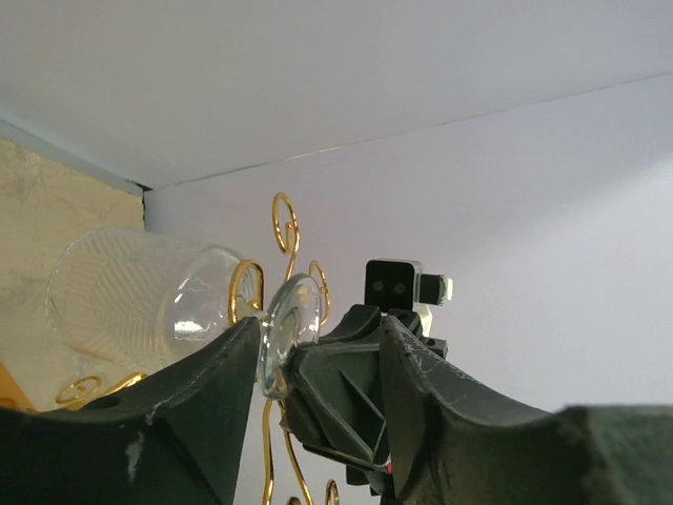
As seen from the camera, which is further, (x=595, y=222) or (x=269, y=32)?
(x=595, y=222)

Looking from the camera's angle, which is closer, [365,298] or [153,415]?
[153,415]

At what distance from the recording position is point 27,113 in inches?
18.68

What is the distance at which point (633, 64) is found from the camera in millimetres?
604

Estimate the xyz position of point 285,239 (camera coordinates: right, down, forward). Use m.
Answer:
(-0.095, -0.028, 0.696)

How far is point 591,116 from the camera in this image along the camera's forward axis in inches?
26.10

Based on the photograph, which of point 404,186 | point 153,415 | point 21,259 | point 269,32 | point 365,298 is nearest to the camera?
point 153,415

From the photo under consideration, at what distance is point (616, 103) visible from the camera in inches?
26.00

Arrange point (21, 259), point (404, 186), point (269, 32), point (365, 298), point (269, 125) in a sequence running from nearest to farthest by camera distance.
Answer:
point (365, 298) → point (269, 32) → point (21, 259) → point (269, 125) → point (404, 186)

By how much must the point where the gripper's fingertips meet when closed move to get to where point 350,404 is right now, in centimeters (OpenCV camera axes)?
(1.3, 5.5, 7.1)

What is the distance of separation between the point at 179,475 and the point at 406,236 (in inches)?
24.47

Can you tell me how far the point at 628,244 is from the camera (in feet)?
2.058

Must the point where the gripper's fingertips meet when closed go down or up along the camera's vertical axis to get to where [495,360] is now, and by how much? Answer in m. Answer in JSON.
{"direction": "down", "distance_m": 0.136}

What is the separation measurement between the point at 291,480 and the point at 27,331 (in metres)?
0.415

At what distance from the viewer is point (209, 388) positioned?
0.089 m

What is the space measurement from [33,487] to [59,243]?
56.7cm

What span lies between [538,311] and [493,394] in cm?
62.1

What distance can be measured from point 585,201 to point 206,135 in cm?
59.4

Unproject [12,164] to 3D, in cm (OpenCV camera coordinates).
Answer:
(-37.7, -10.4, 46.2)

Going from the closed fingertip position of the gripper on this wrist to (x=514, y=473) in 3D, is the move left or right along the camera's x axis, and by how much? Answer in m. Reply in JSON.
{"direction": "right", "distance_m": 0.028}

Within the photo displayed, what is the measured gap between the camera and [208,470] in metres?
0.089

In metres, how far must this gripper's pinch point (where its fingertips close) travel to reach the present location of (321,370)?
0.054

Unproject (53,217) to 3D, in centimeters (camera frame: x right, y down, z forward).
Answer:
(-36.1, -4.9, 50.5)

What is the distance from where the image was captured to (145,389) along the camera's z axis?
8.0 centimetres

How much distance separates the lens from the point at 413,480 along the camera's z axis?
0.086 m

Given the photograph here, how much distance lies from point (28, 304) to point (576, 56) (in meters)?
0.755

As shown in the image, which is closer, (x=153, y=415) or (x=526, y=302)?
(x=153, y=415)
